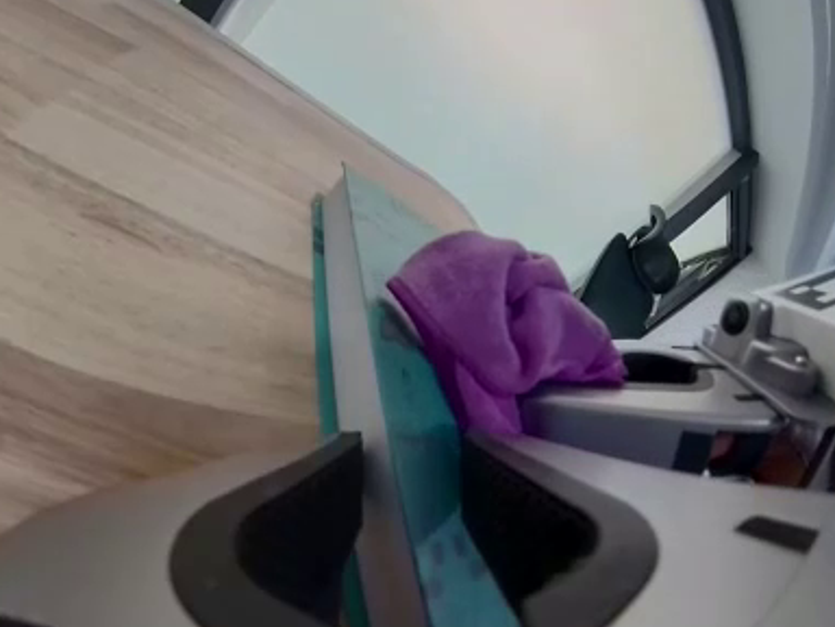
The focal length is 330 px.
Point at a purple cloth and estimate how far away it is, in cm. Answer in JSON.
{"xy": [501, 325], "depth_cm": 11.1}
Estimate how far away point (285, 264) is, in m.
0.16
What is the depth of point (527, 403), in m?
0.11
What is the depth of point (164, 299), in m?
0.10
